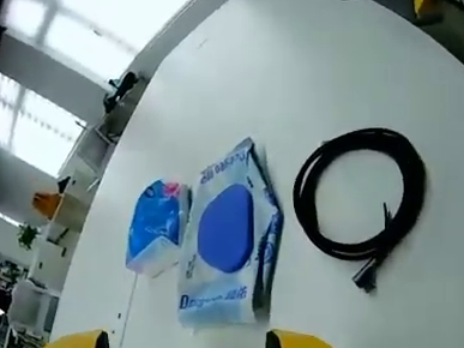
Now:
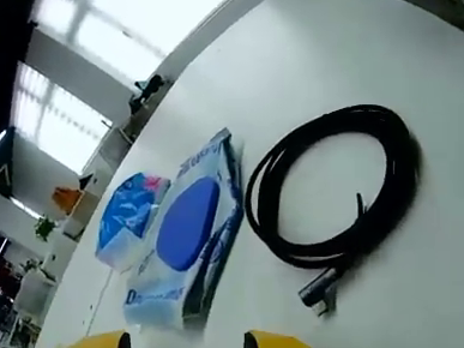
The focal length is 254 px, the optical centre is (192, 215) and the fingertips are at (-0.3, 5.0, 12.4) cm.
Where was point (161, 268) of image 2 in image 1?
[207, 272]
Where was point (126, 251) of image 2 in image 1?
[154, 257]
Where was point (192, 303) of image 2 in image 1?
[256, 300]
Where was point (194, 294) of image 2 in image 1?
[257, 292]
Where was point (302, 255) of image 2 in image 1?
[348, 251]
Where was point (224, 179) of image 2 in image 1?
[258, 187]
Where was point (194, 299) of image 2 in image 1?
[257, 296]
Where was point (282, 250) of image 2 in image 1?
[329, 247]
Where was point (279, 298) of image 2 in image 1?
[333, 286]
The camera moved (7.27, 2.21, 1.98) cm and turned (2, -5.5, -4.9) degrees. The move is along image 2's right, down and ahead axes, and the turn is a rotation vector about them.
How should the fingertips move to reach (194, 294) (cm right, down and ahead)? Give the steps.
In image 1: (257, 292)
Lens distortion: small
Corrected for the turn = (257, 292) rotated by (-2, 5.5, 4.9) degrees = (277, 311)
Shift in x = 277 - 194 = 83 px
Pixels from centre = 277 - 192 = 85 px
Depth = (focal length * move right - pixels from centre * move ahead) / shift = (254 * 7.27 - 85 * 1.98) / 83 = (1846.58 - 168.3) / 83 = 1678.28 / 83 = 20.2 cm
Right of the camera ≈ 0.2 cm
Down from the camera ≈ 6.5 cm
From the fingertips = (right, down, depth) - fingertips = (0.2, 6.5, 20.2) - (-0.3, 5.0, 12.4) = (0.5, 1.5, 7.8) cm
Between the fingers? no
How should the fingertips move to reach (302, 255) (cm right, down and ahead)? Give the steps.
In image 1: (348, 251)
Lens distortion: too large to triangulate
Estimated depth ≈ 13.6 cm
Right of the camera ≈ 6.4 cm
Down from the camera ≈ 2.3 cm
From the fingertips = (right, down, depth) - fingertips = (6.4, 2.3, 13.6) - (-0.3, 5.0, 12.4) = (6.7, -2.7, 1.2) cm
Between the fingers? no
